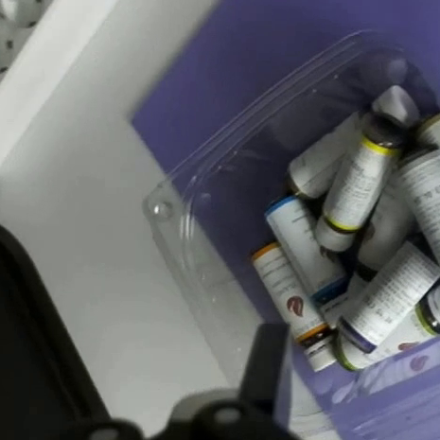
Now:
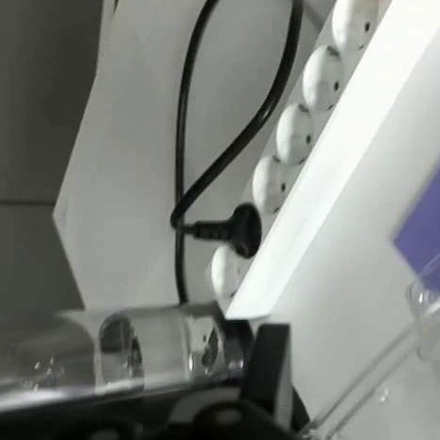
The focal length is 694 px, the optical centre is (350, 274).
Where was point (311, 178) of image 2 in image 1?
[43, 42]
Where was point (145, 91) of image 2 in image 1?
out of view
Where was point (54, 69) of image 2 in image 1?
out of view
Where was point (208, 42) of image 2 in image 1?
out of view
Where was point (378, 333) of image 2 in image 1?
[114, 207]
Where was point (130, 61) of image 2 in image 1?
out of view
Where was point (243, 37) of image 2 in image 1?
out of view
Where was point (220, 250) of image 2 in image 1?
out of view
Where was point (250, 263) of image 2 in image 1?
out of view
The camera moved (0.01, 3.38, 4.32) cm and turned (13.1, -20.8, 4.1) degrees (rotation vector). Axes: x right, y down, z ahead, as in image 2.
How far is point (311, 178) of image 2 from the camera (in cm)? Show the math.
Match in image 1: (43, 42)
Lens distortion: small
Corrected for the turn = (43, 42) rotated by (-13.1, 20.8, -4.1) degrees = (312, 233)
Parallax in y = 233 − 178 = 55 px
Pixels from centre = 233 − 274 = -41 px
Depth = (focal length × move down − pixels from centre × move ahead) ÷ parallax = (694 × 3.38 − (-41) × 4.32) ÷ 55 = (2345.72 − (-177.12)) ÷ 55 = 2522.84 ÷ 55 = 45.9 cm
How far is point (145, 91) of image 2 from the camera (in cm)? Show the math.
Match in image 1: out of view, so can't triangulate
Depth by eye ≈ 69.9 cm
